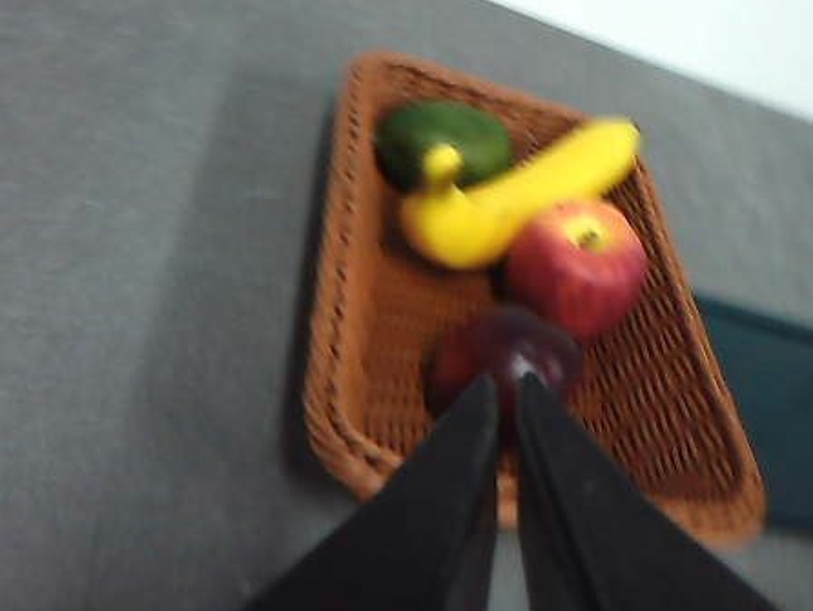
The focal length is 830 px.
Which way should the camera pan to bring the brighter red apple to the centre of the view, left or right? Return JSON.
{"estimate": "right"}
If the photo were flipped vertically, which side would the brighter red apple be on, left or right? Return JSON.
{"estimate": "right"}
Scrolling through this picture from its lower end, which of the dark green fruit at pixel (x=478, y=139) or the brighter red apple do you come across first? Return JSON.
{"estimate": "the brighter red apple"}
